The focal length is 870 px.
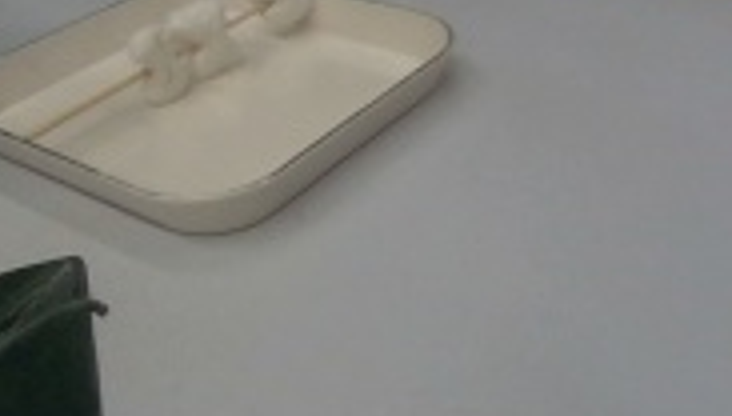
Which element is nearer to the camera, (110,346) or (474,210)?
(110,346)

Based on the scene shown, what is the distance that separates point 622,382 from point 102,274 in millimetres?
152

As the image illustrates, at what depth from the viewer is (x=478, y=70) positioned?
352mm

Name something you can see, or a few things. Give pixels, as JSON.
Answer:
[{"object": "tray", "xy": [206, 190]}]

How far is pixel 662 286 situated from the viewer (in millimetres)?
238

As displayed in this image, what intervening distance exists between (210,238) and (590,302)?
11.7 centimetres

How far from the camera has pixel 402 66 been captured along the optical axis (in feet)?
1.17

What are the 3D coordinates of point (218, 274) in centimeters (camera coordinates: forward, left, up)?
(25.8, 4.3, -2.0)

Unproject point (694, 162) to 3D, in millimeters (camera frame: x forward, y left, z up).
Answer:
(287, -111, 15)

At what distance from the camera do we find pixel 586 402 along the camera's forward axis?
206 mm

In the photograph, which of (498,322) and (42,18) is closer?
(498,322)

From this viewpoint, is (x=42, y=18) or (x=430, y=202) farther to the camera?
(x=42, y=18)

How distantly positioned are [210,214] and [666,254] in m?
0.14

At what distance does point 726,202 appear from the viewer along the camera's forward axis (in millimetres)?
267

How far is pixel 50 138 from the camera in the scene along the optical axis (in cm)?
33.0

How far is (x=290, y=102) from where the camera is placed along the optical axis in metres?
0.34

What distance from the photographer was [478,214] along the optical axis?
0.27m

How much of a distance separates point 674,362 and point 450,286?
65 mm
